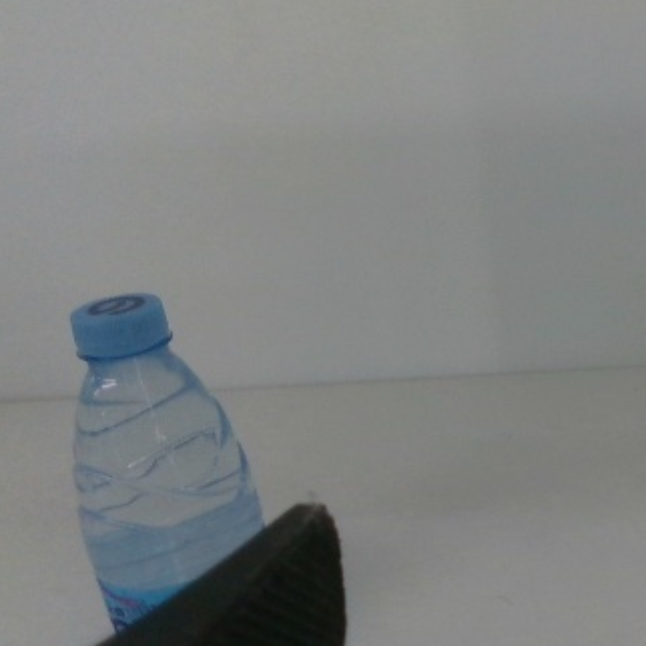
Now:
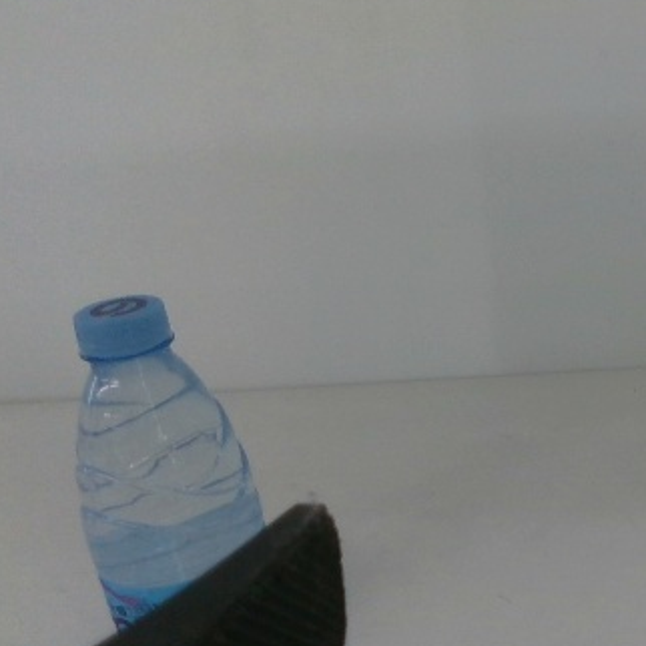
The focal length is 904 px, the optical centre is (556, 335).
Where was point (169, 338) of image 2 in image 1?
[167, 336]
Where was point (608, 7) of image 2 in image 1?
[610, 2]
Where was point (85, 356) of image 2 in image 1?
[82, 355]
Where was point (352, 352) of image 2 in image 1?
[351, 350]
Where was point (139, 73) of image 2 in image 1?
[136, 69]
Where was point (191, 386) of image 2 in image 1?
[190, 385]
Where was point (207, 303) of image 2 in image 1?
[206, 302]
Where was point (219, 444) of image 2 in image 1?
[218, 443]
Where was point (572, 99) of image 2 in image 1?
[573, 95]
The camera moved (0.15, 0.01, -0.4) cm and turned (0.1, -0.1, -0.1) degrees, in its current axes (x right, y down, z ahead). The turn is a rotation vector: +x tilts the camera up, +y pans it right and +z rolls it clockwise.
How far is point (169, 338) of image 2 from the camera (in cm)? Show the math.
Same point in image 1: (167, 336)
Lens distortion: small
With the camera's turn undone = (167, 336) rotated by (-0.1, 0.1, 0.1) degrees = (169, 337)
Shift in y = 337 − 338 = -1 px, too small to triangulate
Depth ≈ 34.2 cm
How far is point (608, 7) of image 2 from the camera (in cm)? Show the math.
Same point in image 1: (610, 2)
Lens distortion: small
With the camera's turn undone = (610, 2) rotated by (-0.1, 0.1, 0.1) degrees = (612, 4)
Shift in x = 612 − 608 = 4 px, too small to triangulate
Depth ≈ 56.5 cm
